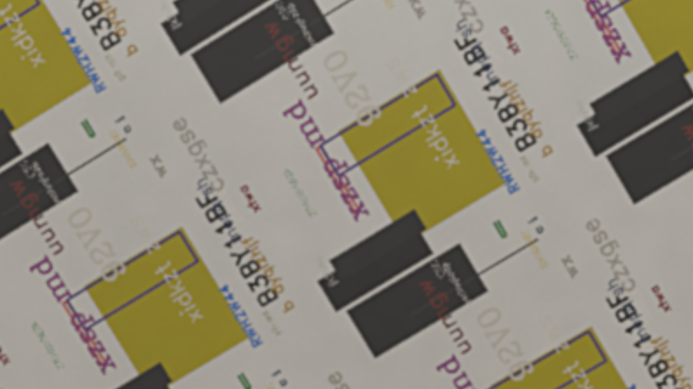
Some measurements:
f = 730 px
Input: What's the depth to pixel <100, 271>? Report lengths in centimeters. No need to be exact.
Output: 15cm
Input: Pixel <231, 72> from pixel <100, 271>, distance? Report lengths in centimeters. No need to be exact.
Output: 5cm
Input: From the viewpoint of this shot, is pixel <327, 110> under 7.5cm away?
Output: no
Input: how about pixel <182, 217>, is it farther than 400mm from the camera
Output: no
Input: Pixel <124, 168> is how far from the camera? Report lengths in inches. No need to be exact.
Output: 6in
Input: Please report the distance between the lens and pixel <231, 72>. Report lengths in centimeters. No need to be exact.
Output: 15cm
